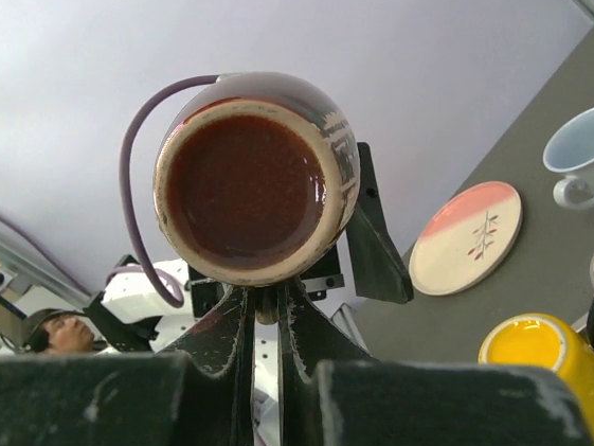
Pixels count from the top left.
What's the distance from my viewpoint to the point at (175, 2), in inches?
26.9 in
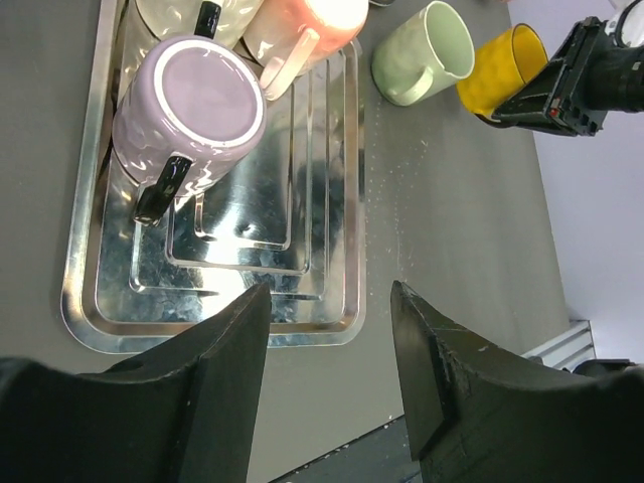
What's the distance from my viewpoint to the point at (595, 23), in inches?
14.6 in
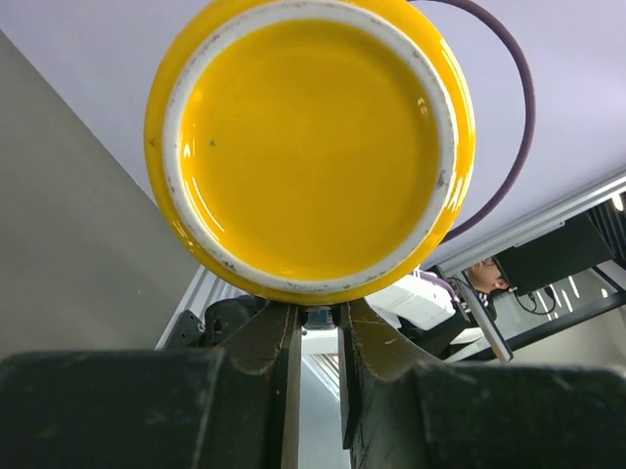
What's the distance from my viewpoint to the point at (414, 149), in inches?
3.6 in
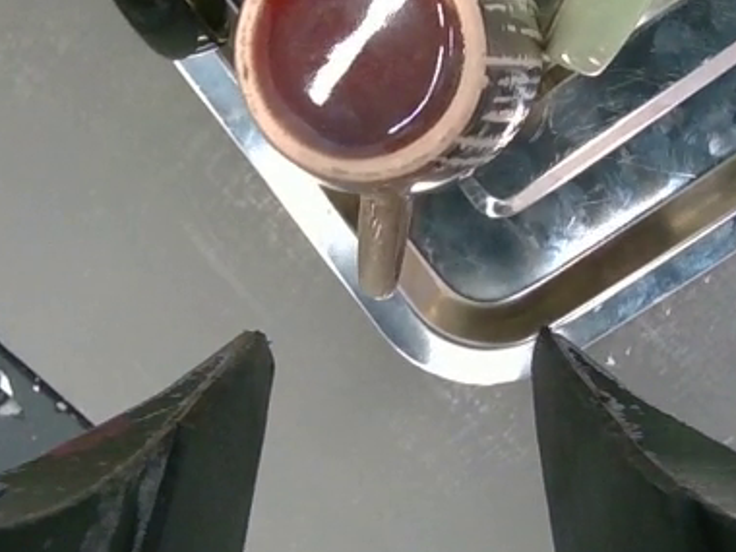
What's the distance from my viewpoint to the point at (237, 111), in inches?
8.3 in
